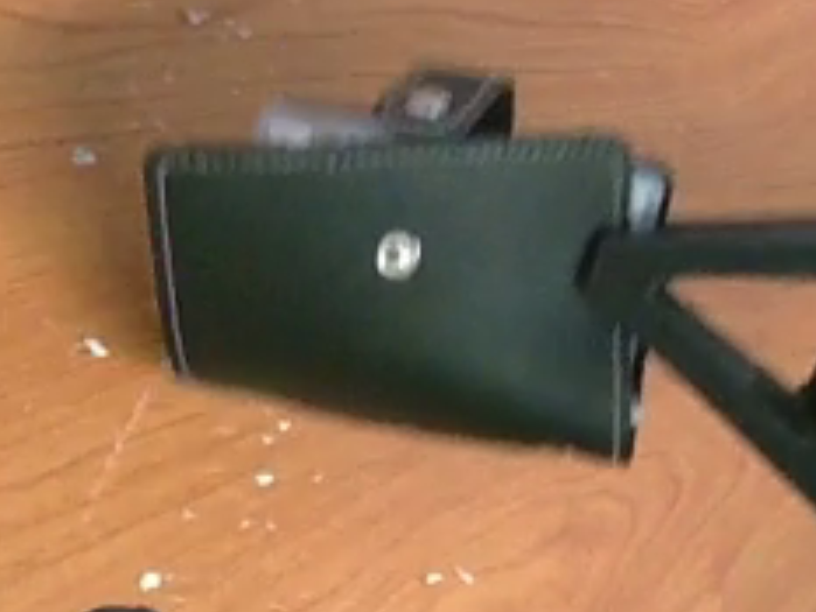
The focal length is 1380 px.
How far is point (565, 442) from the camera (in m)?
0.32
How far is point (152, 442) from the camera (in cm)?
32.7
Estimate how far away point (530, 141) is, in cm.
30.1
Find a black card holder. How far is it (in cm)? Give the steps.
Position in the image: (393, 285)
Edge pixels: (162, 311), (582, 298)
Span in the image = √((582 - 162)² + (311 - 298)²) = 420 px
Actual span ≈ 9.1 cm
Depth = focal length × actual span / span in the image = 1380 × 9.1 / 420 = 29.9 cm
